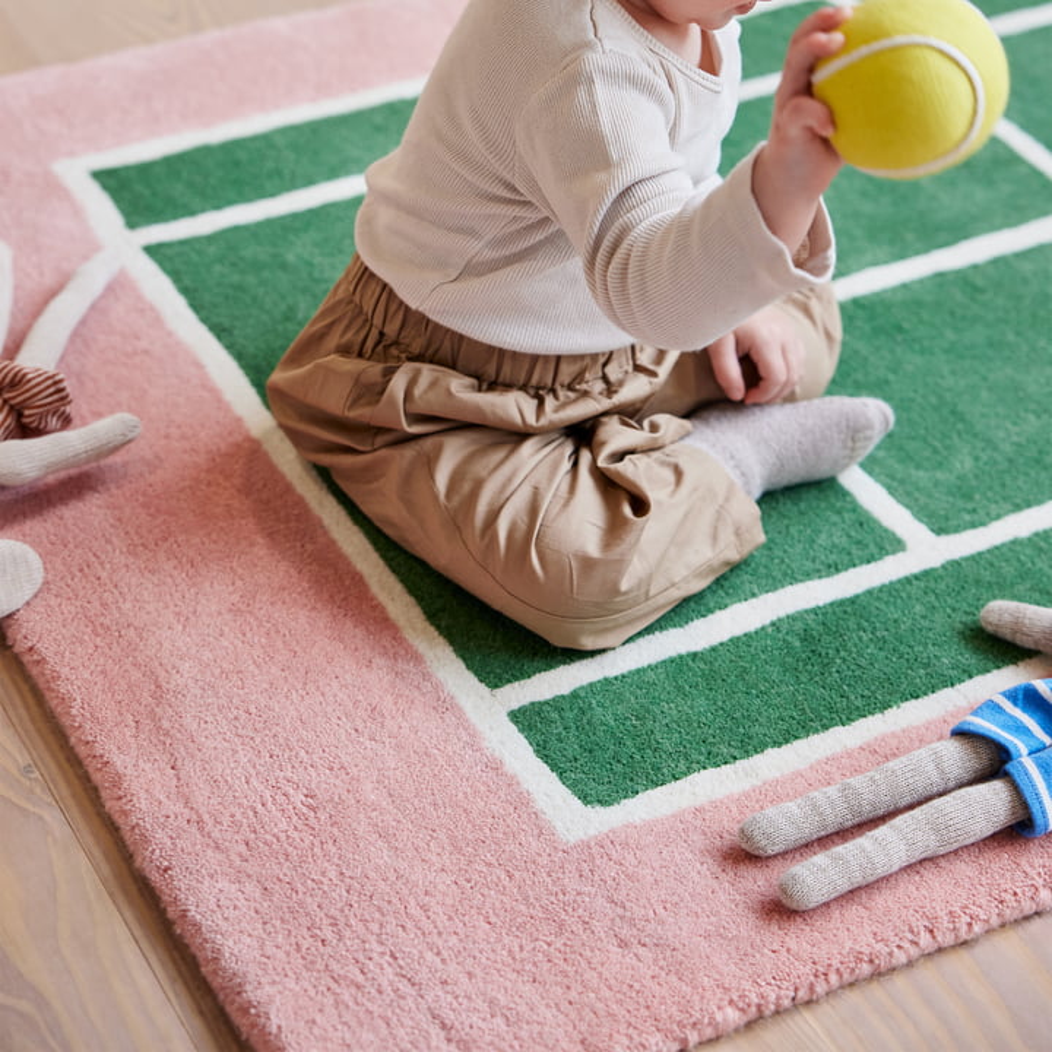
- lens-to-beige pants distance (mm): 1102
